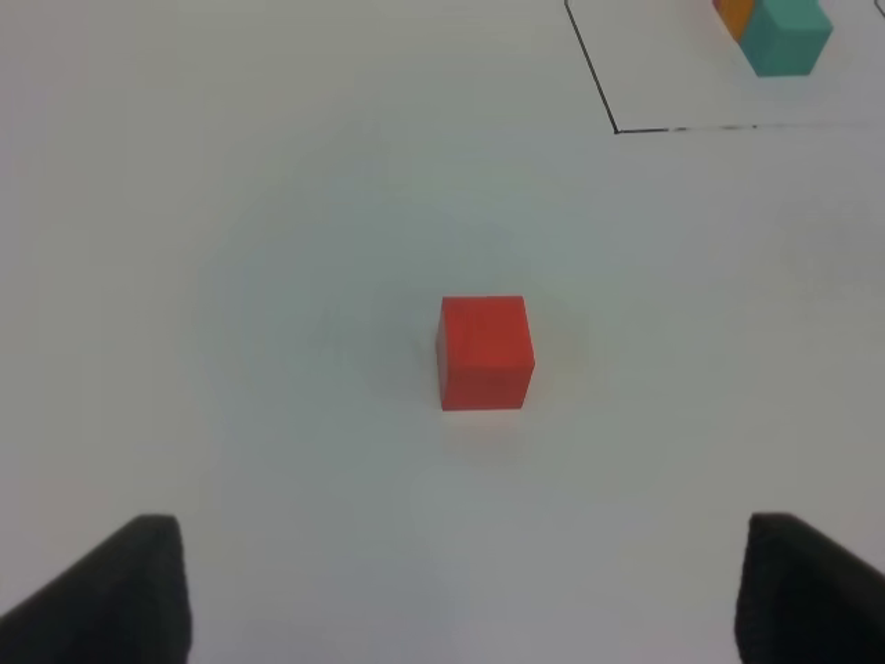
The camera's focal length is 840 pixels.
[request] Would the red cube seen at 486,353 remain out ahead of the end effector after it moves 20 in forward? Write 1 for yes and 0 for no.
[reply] 0
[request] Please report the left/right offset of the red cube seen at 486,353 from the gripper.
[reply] 1.4 cm right.
